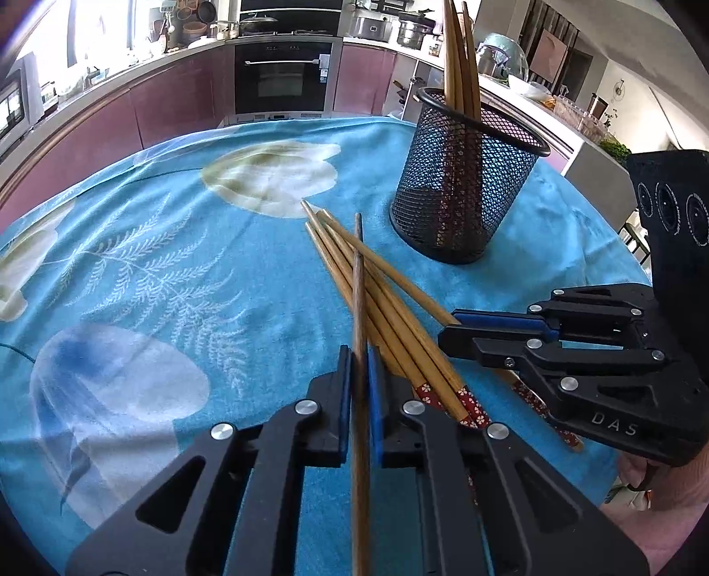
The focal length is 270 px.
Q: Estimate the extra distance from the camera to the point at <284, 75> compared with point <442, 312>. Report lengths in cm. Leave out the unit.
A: 147.4
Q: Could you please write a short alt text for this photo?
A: A black gripper holds a chopstick above a blue floral tablecloth, with more chopsticks and a mesh cup nearby in a kitchen.
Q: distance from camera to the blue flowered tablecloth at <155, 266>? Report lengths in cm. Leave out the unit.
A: 13.9
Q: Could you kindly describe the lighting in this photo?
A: The scene is brightly lit, with strong light coming from the window at the upper left.
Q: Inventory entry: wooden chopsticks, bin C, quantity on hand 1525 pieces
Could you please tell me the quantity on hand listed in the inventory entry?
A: 1525 pieces
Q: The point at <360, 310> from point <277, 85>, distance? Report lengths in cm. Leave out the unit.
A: 232.2
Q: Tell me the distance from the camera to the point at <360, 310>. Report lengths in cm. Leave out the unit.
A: 13.5
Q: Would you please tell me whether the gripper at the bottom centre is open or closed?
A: Closed around a chopstick
